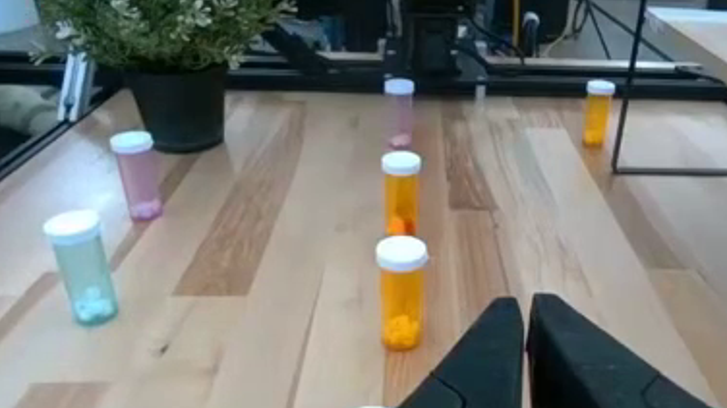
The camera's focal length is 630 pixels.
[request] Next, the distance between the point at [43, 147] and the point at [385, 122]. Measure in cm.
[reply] 31.6 cm
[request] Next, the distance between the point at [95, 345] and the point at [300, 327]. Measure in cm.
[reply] 11.0 cm
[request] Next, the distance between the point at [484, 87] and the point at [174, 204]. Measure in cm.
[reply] 38.9 cm
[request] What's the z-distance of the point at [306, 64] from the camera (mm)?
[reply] 762 mm
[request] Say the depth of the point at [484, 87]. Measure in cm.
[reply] 73.8 cm
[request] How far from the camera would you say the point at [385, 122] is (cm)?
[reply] 66.5 cm
